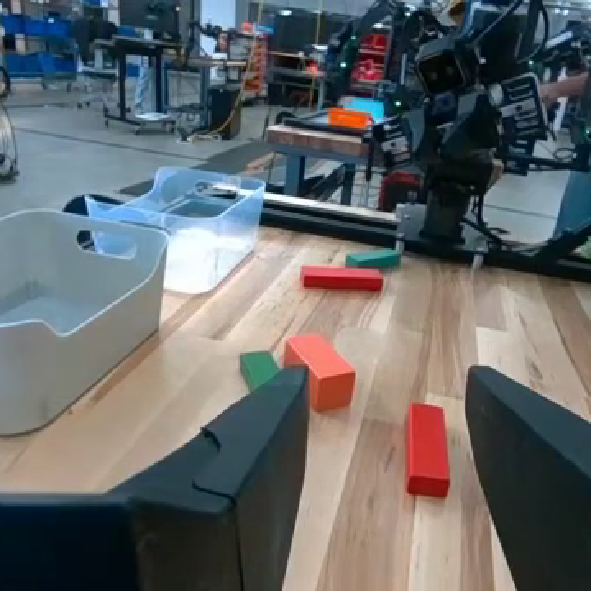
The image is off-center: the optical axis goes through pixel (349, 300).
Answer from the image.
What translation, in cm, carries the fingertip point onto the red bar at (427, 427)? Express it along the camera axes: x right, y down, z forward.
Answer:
(4.3, 6.7, 24.8)
